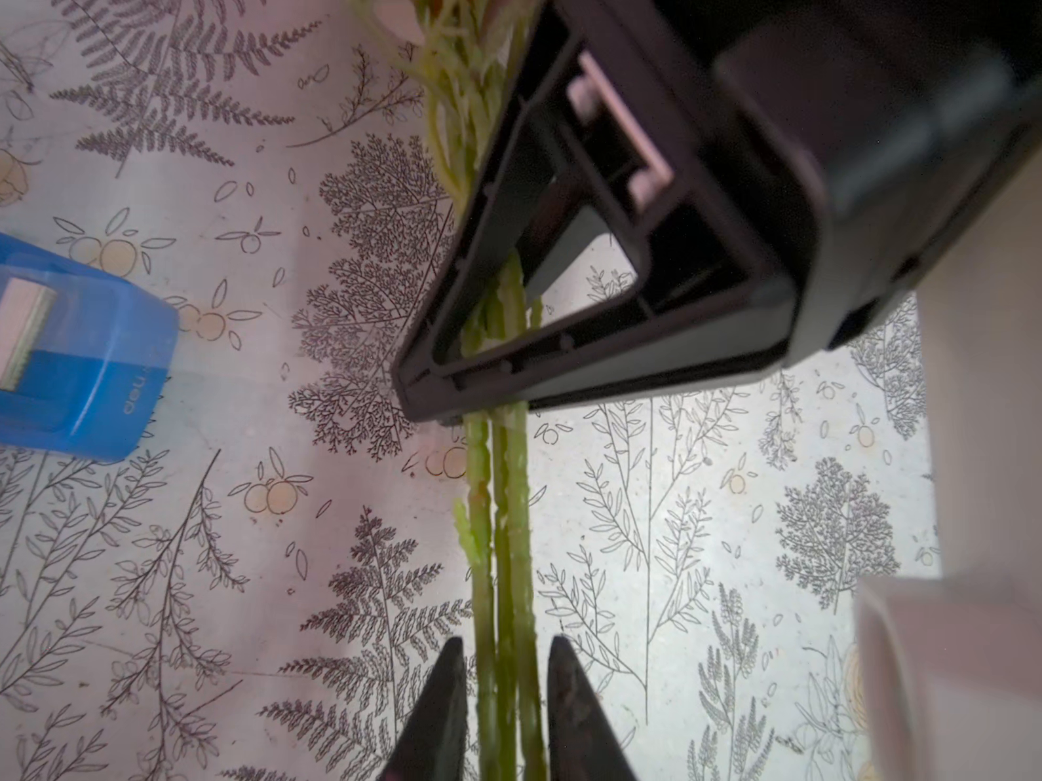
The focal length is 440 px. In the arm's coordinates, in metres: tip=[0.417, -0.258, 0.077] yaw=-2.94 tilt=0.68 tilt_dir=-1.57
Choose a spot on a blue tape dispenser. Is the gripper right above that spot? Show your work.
Blue tape dispenser: at (37, 345)
Going straight down, the gripper lands at: (509, 641)
Gap right in the image ~ -0.119 m
Gap up in the image ~ 0.066 m
Image right, in the arm's axes = (cos(yaw), sin(yaw)) = (cos(-2.94), sin(-2.94)) = (-0.980, -0.200)
Image up, in the arm's axes = (-sin(yaw), cos(yaw)) = (0.200, -0.980)
Move = gap right * image right + gap up * image up = -0.119 * (-0.980, -0.200) + 0.066 * (0.200, -0.980) = (0.130, -0.041) m
New position = tip + move = (0.417, -0.258) + (0.130, -0.041) = (0.547, -0.299) m
Distance to move = sqrt(0.130**2 + (-0.041)**2) = 0.136 m
Lined up (within 0.02 m)? 0.136 >= 0.02, so no
